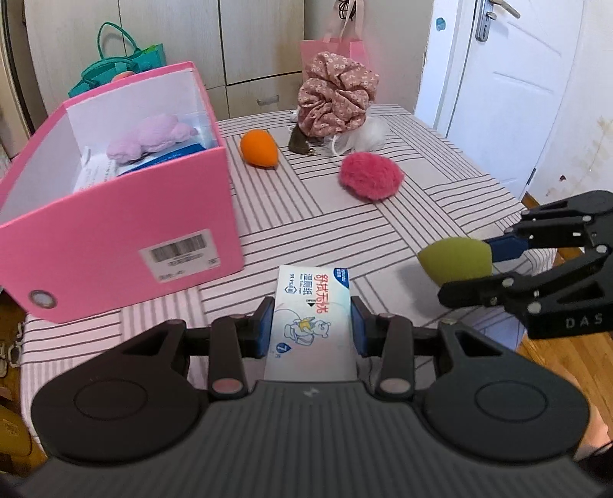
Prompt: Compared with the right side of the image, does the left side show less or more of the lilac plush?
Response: more

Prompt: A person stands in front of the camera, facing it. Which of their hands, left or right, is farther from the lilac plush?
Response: left

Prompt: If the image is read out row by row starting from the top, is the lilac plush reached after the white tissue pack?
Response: no

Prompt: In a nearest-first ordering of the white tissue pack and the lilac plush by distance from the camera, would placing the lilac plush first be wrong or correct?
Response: wrong

